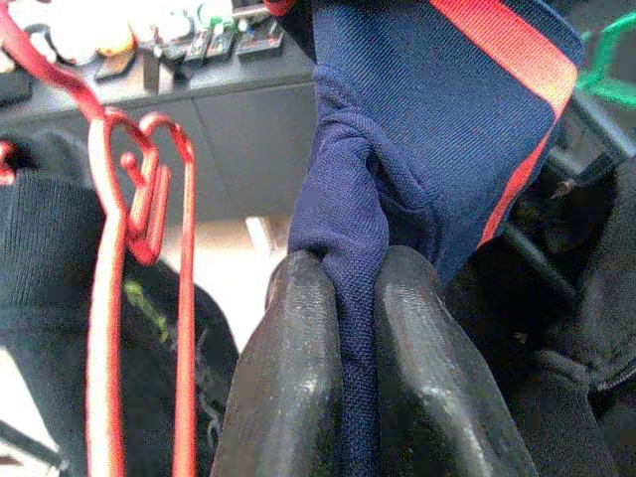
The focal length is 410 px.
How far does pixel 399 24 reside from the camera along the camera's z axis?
0.364 ft

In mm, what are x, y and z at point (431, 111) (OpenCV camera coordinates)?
(31, -35, 110)

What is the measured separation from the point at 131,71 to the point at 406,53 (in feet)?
2.91

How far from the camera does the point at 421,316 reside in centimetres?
6.5

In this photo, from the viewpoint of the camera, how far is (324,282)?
73 millimetres

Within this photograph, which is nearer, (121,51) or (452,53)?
(452,53)

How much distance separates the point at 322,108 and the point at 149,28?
1074mm

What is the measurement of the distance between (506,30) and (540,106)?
23 mm

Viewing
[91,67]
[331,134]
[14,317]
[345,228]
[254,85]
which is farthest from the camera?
[91,67]

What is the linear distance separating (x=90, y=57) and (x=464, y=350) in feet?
3.79

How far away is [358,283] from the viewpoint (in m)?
0.08

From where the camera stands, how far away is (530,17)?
11.0 centimetres

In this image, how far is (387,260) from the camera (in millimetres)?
82

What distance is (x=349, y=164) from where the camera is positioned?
0.296 feet

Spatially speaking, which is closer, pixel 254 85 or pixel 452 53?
pixel 452 53

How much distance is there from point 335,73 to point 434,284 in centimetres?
6.4

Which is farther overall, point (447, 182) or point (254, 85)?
point (254, 85)

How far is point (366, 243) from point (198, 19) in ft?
3.39

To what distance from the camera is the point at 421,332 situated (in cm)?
6.2

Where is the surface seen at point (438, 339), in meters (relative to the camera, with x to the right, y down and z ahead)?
(0.018, 0.015, 0.061)

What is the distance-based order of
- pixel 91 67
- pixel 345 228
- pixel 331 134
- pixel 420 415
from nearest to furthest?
pixel 420 415
pixel 345 228
pixel 331 134
pixel 91 67

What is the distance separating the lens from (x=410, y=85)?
0.11m

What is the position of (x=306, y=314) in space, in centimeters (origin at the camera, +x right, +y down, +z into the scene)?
(-0.2, 1.2, 6.5)
